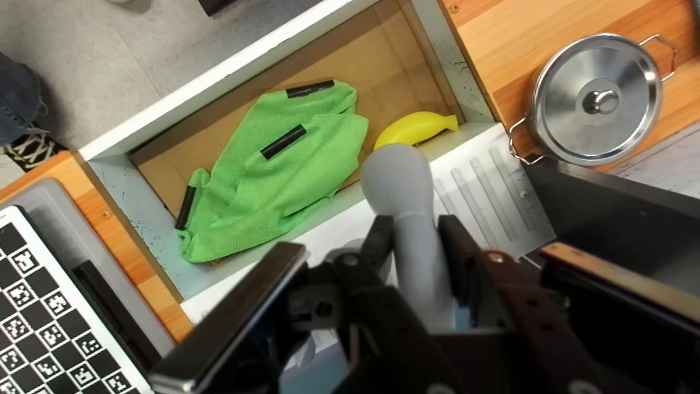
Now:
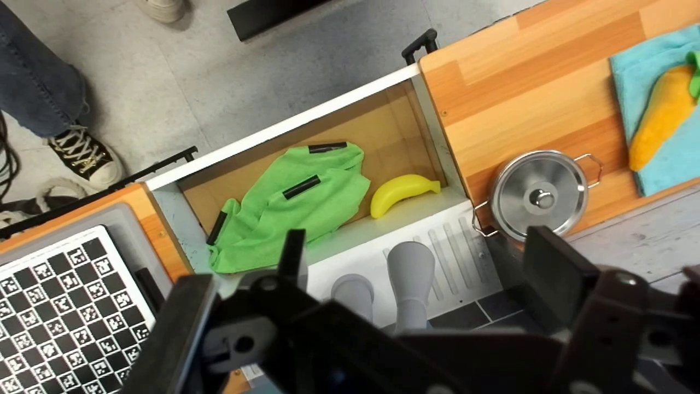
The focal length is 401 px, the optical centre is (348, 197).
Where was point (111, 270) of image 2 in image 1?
[36, 265]
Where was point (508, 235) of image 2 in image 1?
[559, 158]
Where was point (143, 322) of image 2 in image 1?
[89, 330]
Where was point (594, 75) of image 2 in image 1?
out of view
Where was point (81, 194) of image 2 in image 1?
hidden
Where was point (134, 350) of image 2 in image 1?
[83, 369]
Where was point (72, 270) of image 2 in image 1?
out of view
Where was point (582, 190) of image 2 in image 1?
[652, 83]
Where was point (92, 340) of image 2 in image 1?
[25, 363]
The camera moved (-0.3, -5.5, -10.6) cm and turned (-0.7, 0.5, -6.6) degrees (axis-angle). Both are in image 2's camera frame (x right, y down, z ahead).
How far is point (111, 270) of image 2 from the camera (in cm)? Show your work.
Match in image 1: (36, 265)
Lens distortion: small
Corrected for the turn = (36, 265) rotated by (0.7, -0.5, 6.6) degrees = (25, 224)
Parallax in x = 25 - 111 = -86 px
Pixels from centre = 25 - 348 = -323 px
Depth = (focal length × move right - pixels from centre × move ahead) / parallax = (401 × (-0.3) - (-323) × (-10.6)) / (-86) = (-120.3 - 3423.8) / (-86) = -3544.1 / (-86) = 41.2 cm
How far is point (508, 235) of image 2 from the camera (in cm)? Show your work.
Match in image 1: (559, 158)
Lens distortion: small
Corrected for the turn = (559, 158) rotated by (0.7, -0.5, 6.6) degrees = (558, 177)
Parallax in y = 177 - 235 = -58 px
Pixels from centre = 177 - 197 = -20 px
Depth = (focal length × move down - pixels from centre × move ahead) / parallax = (401 × (-5.5) - (-20) × (-10.6)) / (-58) = (-2205.5 - 212) / (-58) = -2417.5 / (-58) = 41.7 cm
